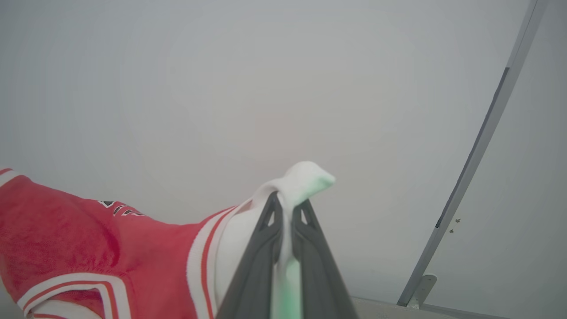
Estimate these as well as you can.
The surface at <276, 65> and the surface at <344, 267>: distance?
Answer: About 575 millimeters.
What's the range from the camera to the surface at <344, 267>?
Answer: 634 millimeters or so.
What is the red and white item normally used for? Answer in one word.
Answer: Wearing
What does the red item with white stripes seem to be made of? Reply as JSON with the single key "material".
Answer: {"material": "fabric"}
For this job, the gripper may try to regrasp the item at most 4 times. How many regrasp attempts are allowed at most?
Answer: 4 attempts
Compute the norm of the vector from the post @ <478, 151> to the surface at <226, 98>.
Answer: About 550 millimeters apart.
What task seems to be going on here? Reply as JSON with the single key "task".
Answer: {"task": "handling a garment with a gripper"}
